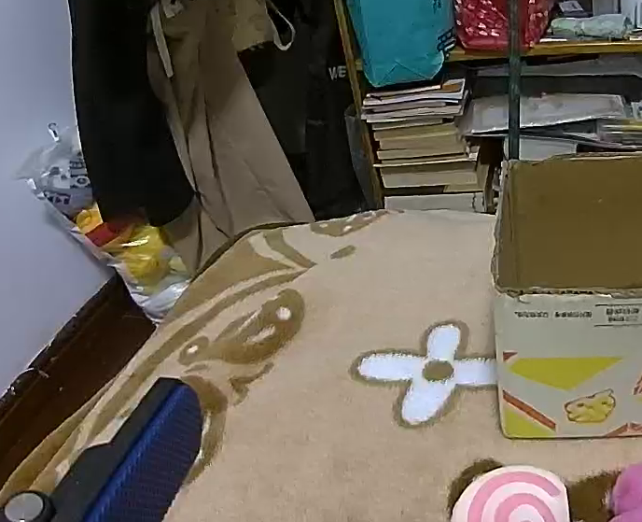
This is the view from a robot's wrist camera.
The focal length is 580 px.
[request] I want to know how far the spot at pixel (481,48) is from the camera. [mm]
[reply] approx. 931 mm
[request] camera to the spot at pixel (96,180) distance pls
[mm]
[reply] approx. 1017 mm
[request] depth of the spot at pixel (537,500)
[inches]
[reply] approx. 8.9 in
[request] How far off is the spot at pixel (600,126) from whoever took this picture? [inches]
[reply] approx. 37.6 in
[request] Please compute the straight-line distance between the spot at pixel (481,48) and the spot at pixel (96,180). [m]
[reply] approx. 0.742 m
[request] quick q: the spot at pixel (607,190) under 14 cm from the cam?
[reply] no
